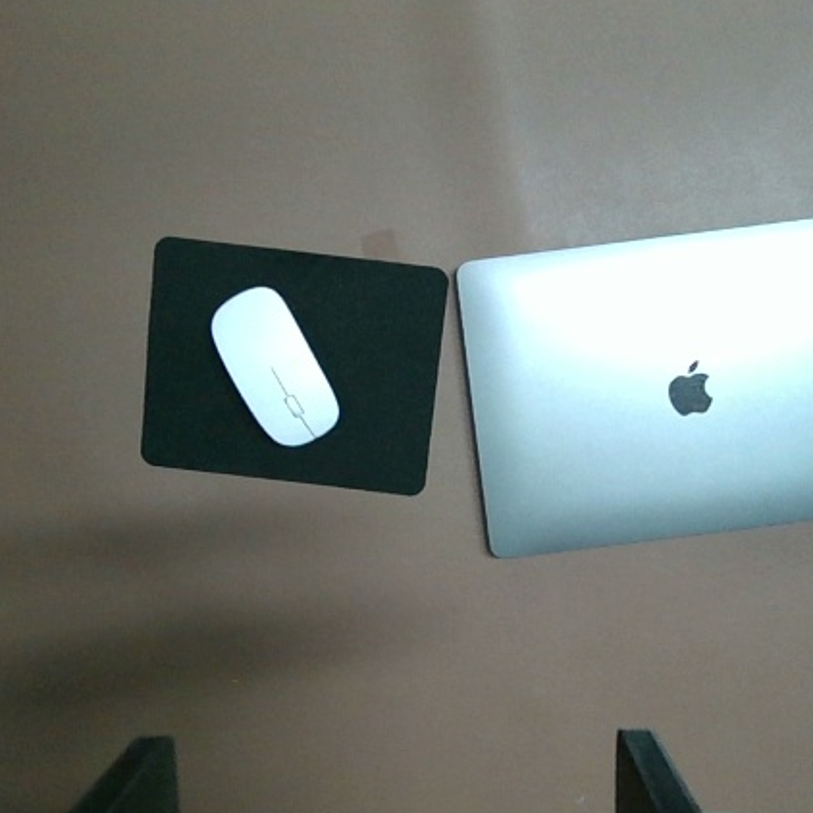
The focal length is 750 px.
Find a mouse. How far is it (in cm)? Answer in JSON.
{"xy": [268, 357], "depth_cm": 50.6}
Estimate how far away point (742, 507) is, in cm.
53.7
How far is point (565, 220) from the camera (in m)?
0.52
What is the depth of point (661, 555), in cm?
54.7
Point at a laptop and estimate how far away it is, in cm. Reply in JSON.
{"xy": [696, 382], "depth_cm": 52.4}
